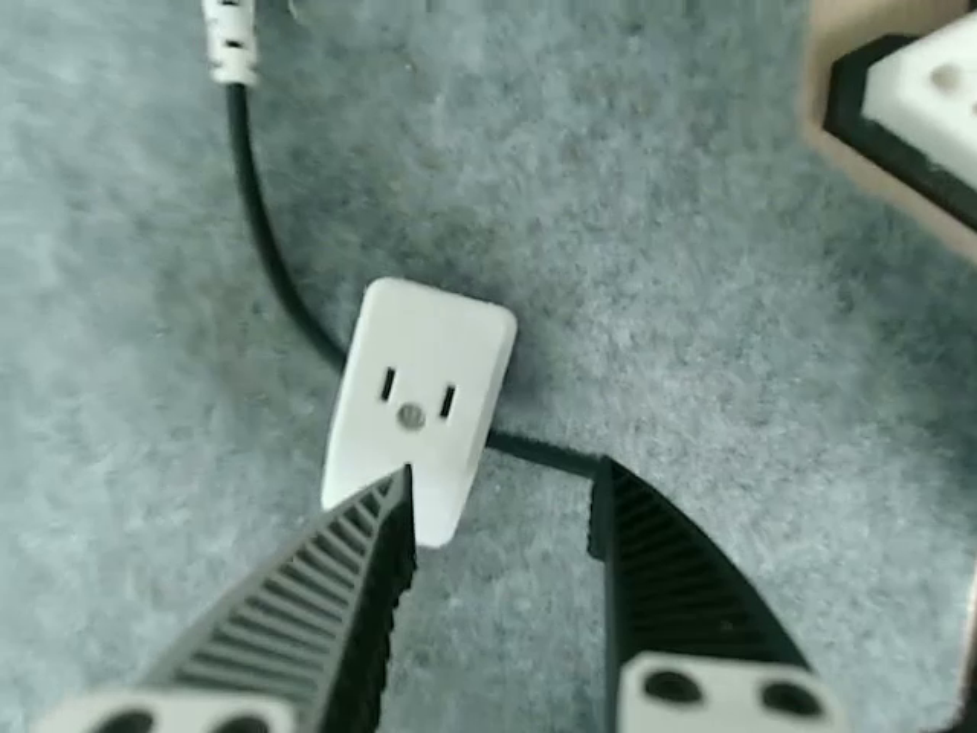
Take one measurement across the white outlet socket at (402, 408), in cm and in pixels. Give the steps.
Real span ≈ 3.4 cm
Endpoints: (340, 390), (488, 433)
Span in pixels = sqrt((488 - 340)^2 + (433 - 390)^2) = 154 px
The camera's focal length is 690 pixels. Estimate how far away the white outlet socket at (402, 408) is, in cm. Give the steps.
Depth = focal length * real span / span in pixels = 690 * 3.4 / 154 = 15.2 cm
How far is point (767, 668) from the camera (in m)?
0.08
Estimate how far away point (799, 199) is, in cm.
14.1
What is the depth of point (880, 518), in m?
0.15
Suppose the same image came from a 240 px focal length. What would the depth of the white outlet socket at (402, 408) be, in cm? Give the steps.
Depth = focal length * real span / span in pixels = 240 * 3.4 / 154 = 5.3 cm
